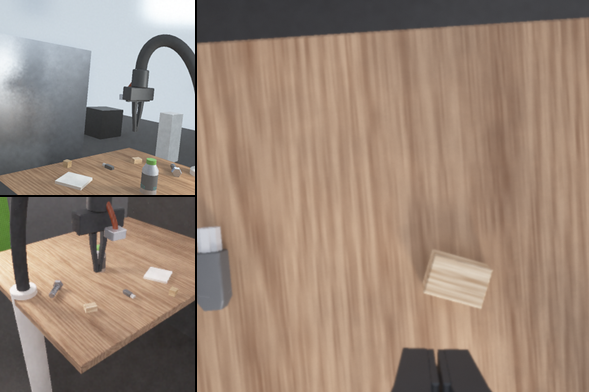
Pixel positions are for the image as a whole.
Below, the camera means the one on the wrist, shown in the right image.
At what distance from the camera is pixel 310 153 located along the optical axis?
252 millimetres

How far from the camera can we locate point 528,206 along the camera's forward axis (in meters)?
0.250

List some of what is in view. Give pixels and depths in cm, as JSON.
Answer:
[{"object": "block", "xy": [456, 278], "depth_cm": 23.4}, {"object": "plug", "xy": [211, 271], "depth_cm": 24.2}]

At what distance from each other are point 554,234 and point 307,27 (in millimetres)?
768

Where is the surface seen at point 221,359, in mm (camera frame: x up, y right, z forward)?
(-107, -112, 258)

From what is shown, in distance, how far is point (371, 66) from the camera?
0.817ft

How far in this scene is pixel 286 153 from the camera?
0.827 feet

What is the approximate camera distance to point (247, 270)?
0.255 meters

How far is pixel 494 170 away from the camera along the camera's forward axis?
250 mm

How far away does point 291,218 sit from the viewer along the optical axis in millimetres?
254

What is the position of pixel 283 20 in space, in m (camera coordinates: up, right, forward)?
(0.377, -0.233, 0.845)

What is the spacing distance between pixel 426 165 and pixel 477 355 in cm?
13.2

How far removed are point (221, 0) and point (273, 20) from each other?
0.383ft

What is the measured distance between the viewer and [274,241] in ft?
0.835
